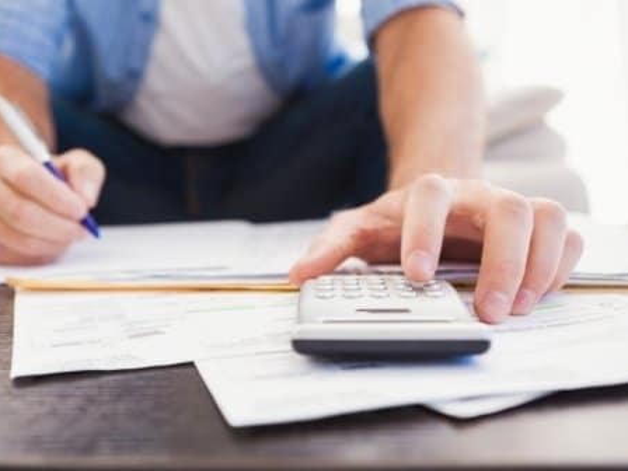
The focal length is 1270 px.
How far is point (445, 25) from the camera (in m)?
1.05
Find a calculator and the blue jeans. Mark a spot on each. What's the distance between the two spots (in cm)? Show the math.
Calculator: at (386, 318), depth ≈ 62.1 cm
Blue jeans: at (138, 168), depth ≈ 128.2 cm
Difference in the image plane ≈ 19.2 cm
Depth difference = 128.2 − 62.1 = 66.1 cm
Distance = √(difference in the image plane² + depth difference²) = √(19.2² + 66.1²) = 68.8 cm
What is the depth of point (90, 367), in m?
0.63
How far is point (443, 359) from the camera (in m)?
0.62
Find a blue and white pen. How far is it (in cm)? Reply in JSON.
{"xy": [34, 145], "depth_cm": 87.9}
